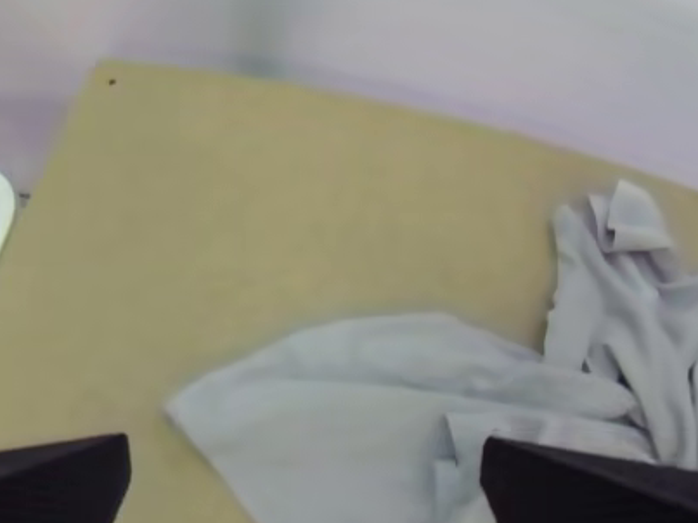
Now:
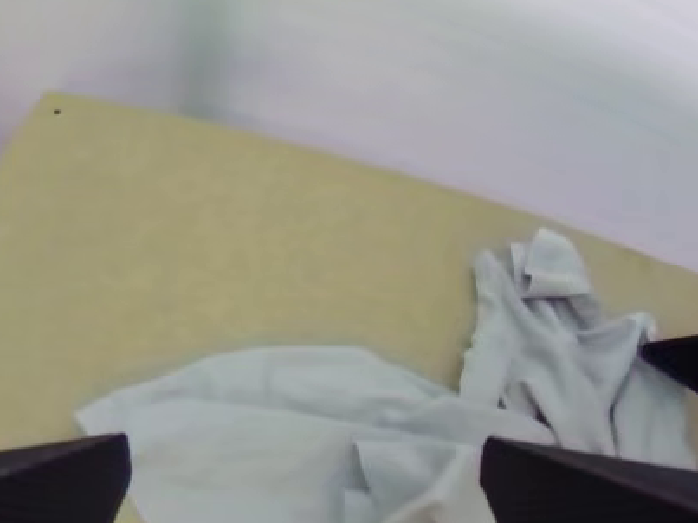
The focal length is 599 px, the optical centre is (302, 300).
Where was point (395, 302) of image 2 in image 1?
[478, 263]
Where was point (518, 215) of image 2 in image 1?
[596, 163]
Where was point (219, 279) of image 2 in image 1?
[299, 249]
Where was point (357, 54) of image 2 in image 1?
[422, 1]
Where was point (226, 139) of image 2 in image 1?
[293, 98]
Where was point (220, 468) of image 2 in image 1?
[313, 446]
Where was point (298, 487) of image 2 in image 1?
[390, 460]
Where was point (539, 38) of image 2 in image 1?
out of view
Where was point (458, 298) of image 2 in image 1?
[539, 256]
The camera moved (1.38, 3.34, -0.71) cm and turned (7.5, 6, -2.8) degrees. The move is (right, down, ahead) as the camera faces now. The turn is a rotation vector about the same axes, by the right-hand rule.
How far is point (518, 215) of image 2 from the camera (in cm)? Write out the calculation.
Same point in image 1: (596, 163)
Lens distortion: too large to triangulate
Depth ≈ 53.3 cm
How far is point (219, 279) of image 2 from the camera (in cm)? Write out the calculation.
Same point in image 1: (299, 249)
Lens distortion: small
Without the rotation = (299, 249) rotated by (-7.5, -6, 2.8) degrees = (237, 326)
Parallax in y = 326 - 279 = 47 px
Pixels from centre = 326 - 300 = 26 px
Depth = (focal length × move down - pixels from centre × move ahead) / parallax = (599 × 3.34 - 26 × (-0.71)) / 47 = (2000.66 - (-18.46)) / 47 = 2019.12 / 47 = 43.0 cm
